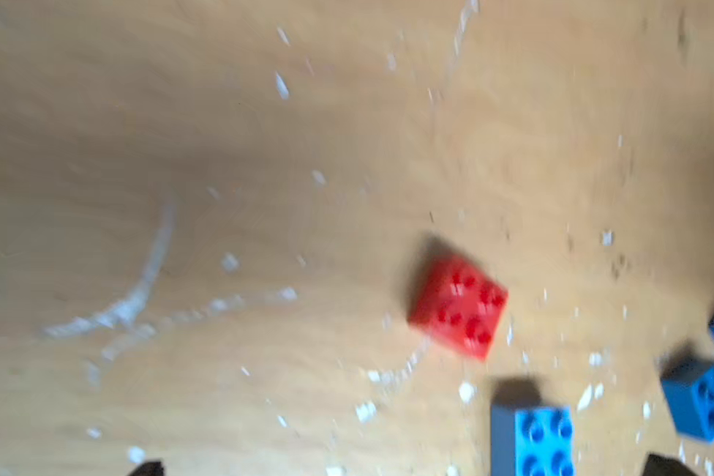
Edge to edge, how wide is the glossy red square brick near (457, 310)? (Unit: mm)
36

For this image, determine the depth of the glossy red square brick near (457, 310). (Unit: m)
0.209

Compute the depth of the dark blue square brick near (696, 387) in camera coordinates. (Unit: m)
0.272

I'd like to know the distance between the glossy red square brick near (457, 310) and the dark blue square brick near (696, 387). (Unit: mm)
162

